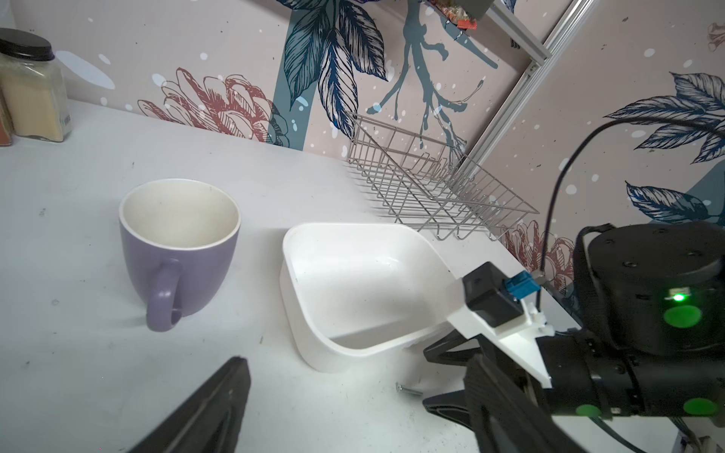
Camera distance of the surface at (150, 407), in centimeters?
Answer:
Approx. 19.1 centimeters.
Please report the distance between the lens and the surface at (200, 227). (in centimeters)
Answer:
Approx. 25.4 centimeters.
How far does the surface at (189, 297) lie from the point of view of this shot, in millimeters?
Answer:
Approx. 218 millimeters.
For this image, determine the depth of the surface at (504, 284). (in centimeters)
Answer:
Approx. 18.2 centimeters.
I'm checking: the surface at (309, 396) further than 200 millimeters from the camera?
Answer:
Yes.
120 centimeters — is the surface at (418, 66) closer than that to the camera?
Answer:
Yes.
